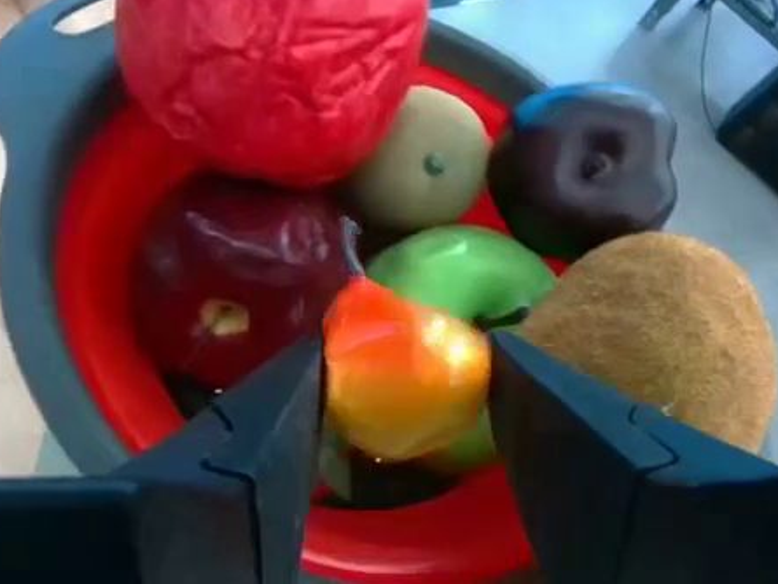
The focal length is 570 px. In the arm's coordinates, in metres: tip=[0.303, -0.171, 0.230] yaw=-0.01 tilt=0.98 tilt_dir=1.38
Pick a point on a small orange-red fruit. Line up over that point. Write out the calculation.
Small orange-red fruit: pixel (402, 371)
Where the gripper would land: (417, 362)
Error right in the picture ≈ -0.007 m
Error up in the picture ≈ -0.007 m
Picture right, in the arm's axes = (cos(yaw), sin(yaw)) = (cos(-0.01), sin(-0.01)) = (1.000, -0.010)
Picture up, in the arm's axes = (-sin(yaw), cos(yaw)) = (0.010, 1.000)
Move = error right * picture right + error up * picture up = -0.007 * (1.000, -0.010) + (-0.007) * (0.010, 1.000) = (-0.007, -0.007) m
New position = tip + move = (0.303, -0.171) + (-0.007, -0.007) = (0.296, -0.178) m
Length of the move = sqrt((-0.007)^2 + (-0.007)^2) = 0.010 m
Lined up before the move (within 0.02 m)? 0.010 < 0.02, so yes
